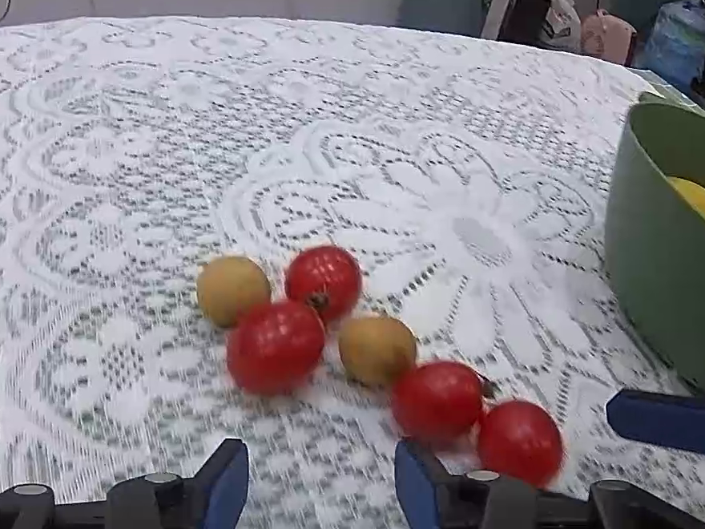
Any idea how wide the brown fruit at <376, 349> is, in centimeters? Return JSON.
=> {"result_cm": 2.7}
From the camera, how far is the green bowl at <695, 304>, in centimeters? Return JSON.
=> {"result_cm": 21.2}
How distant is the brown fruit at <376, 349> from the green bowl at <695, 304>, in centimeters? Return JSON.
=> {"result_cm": 13.7}
